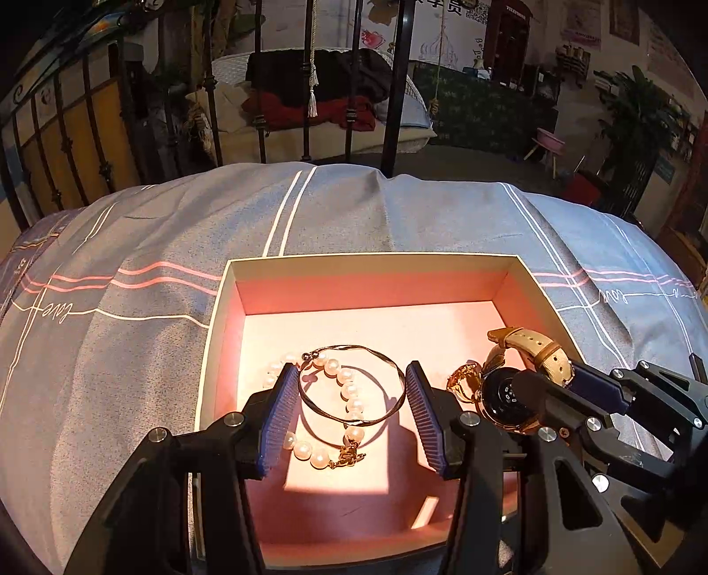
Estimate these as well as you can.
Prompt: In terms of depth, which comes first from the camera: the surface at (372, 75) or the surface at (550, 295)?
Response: surface at (550, 295)

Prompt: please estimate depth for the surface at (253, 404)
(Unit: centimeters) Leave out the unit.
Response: 8.7

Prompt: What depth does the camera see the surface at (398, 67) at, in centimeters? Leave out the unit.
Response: 48.9

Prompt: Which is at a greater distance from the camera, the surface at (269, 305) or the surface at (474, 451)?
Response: surface at (269, 305)

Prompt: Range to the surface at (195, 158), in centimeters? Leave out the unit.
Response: 98.1

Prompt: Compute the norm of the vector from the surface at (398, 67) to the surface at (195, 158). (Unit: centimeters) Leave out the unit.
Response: 97.9

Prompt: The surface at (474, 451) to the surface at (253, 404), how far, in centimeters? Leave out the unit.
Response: 7.4

